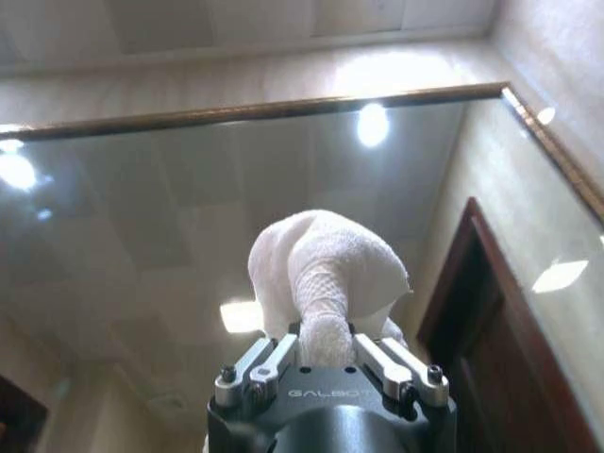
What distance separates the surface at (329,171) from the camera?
1.27 m

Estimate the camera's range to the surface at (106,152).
1.09 m

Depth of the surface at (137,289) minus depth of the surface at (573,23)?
0.80 m

